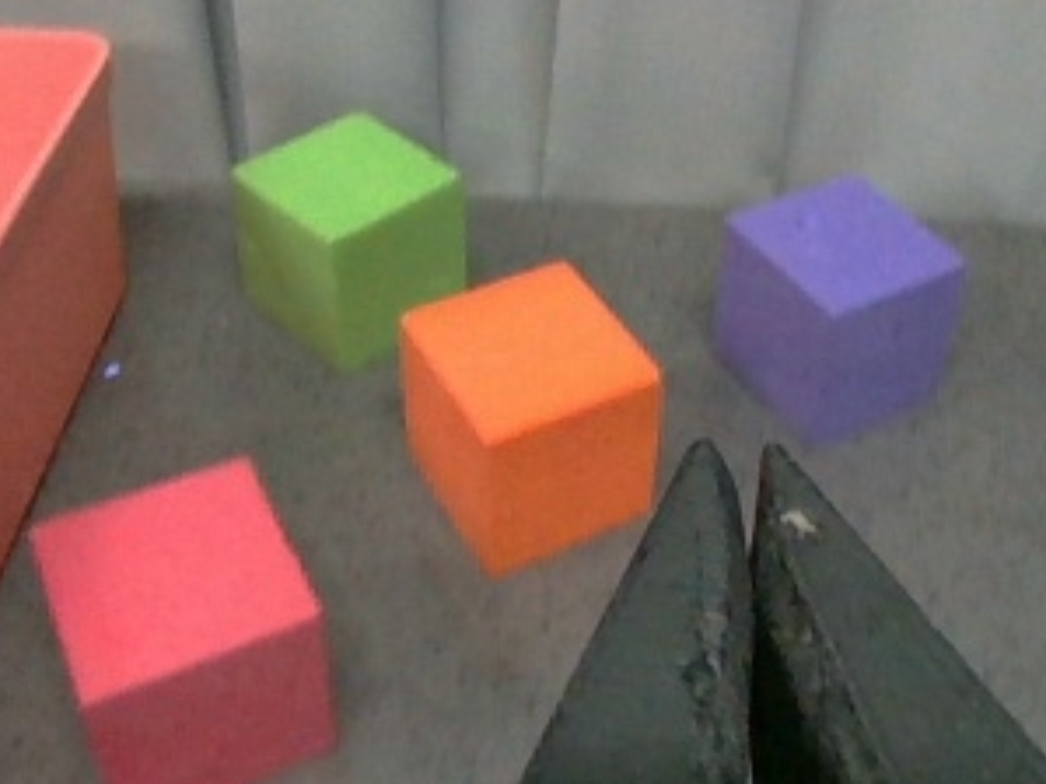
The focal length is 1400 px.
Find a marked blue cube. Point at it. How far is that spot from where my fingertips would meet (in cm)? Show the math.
Where the fingertips would meet: at (731, 495), depth: about 10.2 cm
Marked blue cube: at (837, 288), depth: about 45.5 cm
Ahead = object depth - fingertip depth = 45.5 - 10.2 = 35.3 cm
Right of the fingertips: about 7.0 cm
Down from the fingertips: about -0.3 cm
Straight-line distance = sqrt(ahead^2 + right^2 + down^2) = sqrt(35.3^2 + 7.0^2 + (-0.3)^2) = 36.0 cm
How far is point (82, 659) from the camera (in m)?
0.325
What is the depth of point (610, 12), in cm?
53.4
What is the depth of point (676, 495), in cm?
9.2
